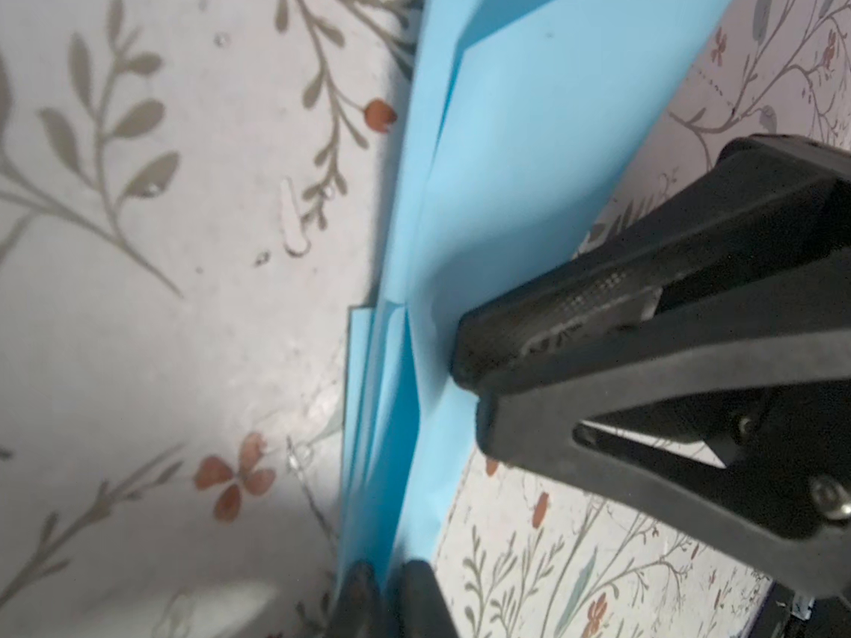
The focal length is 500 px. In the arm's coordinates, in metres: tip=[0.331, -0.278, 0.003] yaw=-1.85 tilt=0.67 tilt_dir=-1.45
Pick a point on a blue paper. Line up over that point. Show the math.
Blue paper: at (552, 29)
Where the gripper would land: (368, 572)
Gap right in the picture ≈ 0.037 m
Gap up in the picture ≈ 0.096 m
Picture right, in the arm's axes = (cos(yaw), sin(yaw)) = (cos(-1.85), sin(-1.85)) = (-0.276, -0.961)
Picture up, in the arm's axes = (-sin(yaw), cos(yaw)) = (0.961, -0.276)
Move = gap right × picture right + gap up × picture up = 0.037 × (-0.276, -0.961) + 0.096 × (0.961, -0.276) = (0.082, -0.062) m
New position = tip + move = (0.331, -0.278) + (0.082, -0.062) = (0.413, -0.340) m
Distance to move = √(0.082² + (-0.062)²) = 0.103 m
Lined up already (within 0.02 m)? 0.103 ≥ 0.02, so no
